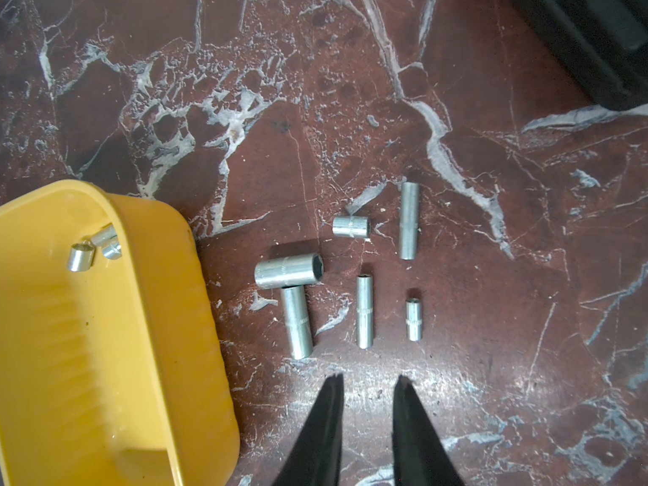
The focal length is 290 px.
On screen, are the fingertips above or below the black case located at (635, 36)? Below
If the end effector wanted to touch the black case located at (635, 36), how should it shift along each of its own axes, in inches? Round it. 4 inches right, 4 inches up, 3 inches forward
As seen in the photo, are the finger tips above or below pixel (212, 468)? Above
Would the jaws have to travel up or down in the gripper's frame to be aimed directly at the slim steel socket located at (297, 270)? Down
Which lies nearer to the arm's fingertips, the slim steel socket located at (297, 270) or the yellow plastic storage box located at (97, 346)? The slim steel socket
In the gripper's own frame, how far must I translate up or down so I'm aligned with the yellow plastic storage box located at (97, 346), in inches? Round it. 5 inches down
